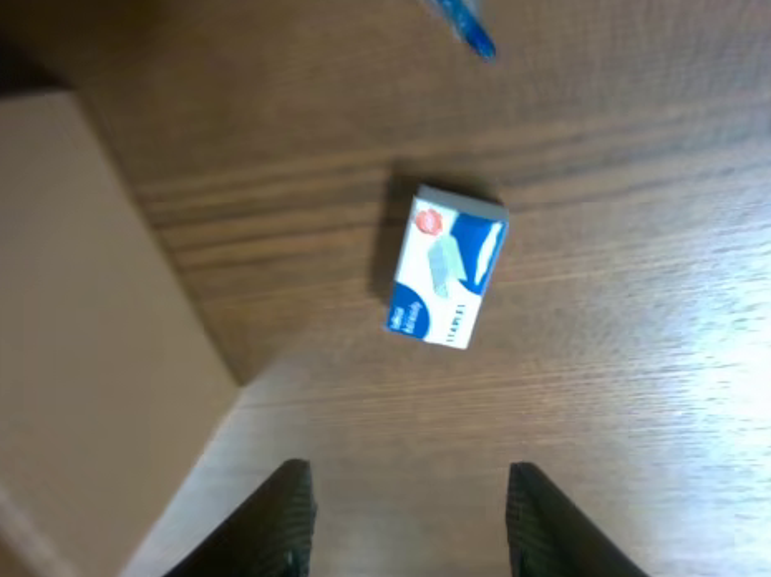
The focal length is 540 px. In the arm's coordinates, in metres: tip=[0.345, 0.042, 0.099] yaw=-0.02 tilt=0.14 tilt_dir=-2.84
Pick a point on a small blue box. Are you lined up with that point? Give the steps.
Small blue box: at (458, 224)
Spot straight below the gripper: (449, 267)
Error right in the image ≈ 0.002 m
Error up in the image ≈ 0.015 m
Image right, in the arm's axes = (cos(yaw), sin(yaw)) = (cos(-0.02), sin(-0.02)) = (1.000, -0.020)
Image up, in the arm's axes = (-sin(yaw), cos(yaw)) = (0.020, 1.000)
Move = error right × image right + error up × image up = 0.002 × (1.000, -0.020) + 0.015 × (0.020, 1.000) = (0.002, 0.015) m
Target = tip + move = (0.345, 0.042) + (0.002, 0.015) = (0.347, 0.057) m
Length of the move = √(0.002² + 0.015²) = 0.015 m
Lined up (within 0.02 m)? 0.015 < 0.02, so yes
